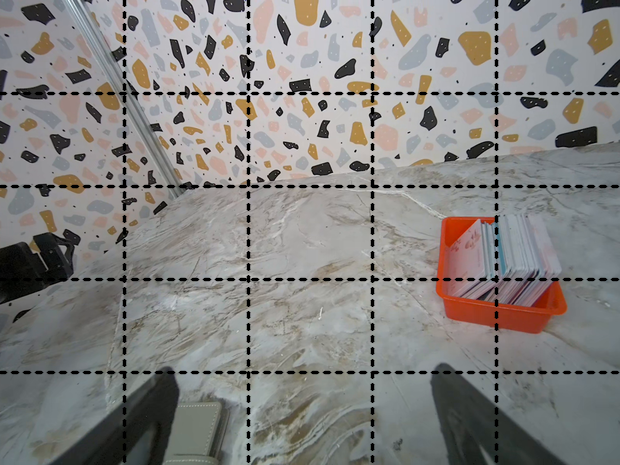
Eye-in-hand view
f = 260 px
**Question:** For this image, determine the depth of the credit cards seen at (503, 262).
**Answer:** Somewhere near 25.0 cm.

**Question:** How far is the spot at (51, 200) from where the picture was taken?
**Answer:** Roughly 61.4 cm.

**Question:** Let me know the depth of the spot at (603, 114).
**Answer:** Looks like 45.1 cm.

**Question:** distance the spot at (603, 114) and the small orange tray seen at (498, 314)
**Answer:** Around 46.9 cm.

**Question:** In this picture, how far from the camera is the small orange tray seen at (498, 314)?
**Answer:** Somewhere near 23.9 cm.

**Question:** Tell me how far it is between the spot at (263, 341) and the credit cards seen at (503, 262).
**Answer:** Roughly 26.6 cm.

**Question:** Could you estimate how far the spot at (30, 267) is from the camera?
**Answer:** 34.1 cm from the camera.

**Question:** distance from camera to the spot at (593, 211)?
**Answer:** 34.0 cm or so.

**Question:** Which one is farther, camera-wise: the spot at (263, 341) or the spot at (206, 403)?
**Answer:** I'd go with the spot at (263, 341).

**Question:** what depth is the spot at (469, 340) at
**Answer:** Maybe 25.3 cm.

